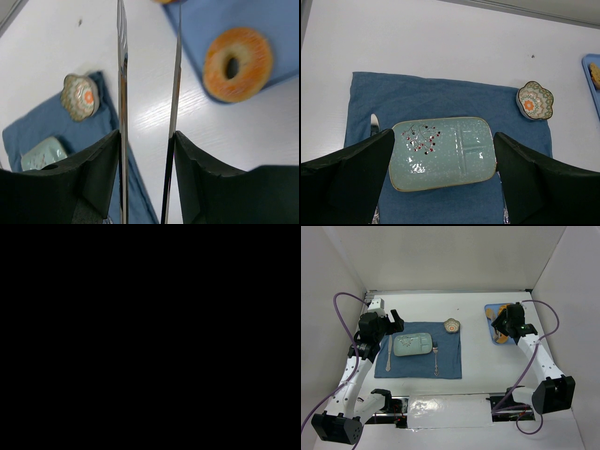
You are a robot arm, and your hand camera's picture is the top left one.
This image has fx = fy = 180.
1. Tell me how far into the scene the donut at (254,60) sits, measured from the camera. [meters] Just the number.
0.220
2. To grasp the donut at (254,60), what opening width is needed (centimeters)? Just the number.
8.4
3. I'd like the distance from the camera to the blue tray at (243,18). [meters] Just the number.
0.252
